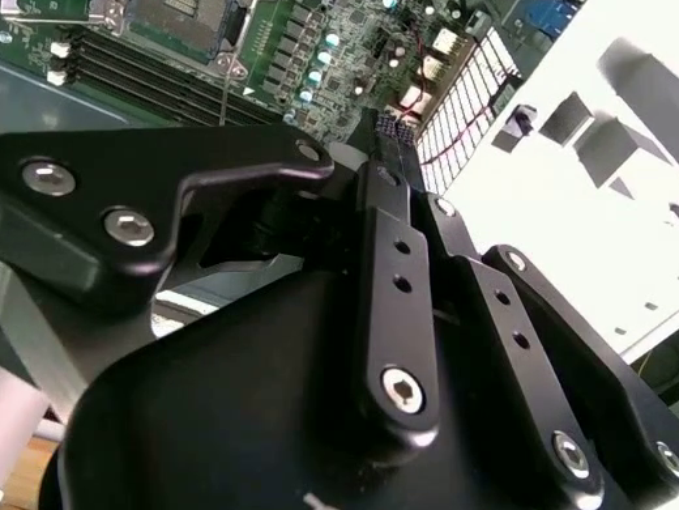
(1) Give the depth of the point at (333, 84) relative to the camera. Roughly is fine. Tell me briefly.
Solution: About 13 in.
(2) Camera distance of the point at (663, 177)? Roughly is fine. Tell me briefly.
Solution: About 15 in from the camera.
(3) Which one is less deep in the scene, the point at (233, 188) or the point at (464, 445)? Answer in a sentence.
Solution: It's the point at (464, 445).
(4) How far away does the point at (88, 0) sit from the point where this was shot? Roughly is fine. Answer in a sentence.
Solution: It's roughly 12 in from the lens.
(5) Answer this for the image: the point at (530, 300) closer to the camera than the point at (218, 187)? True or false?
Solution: false
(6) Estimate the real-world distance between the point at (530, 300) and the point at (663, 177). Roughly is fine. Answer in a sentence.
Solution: I'd say 13 in.
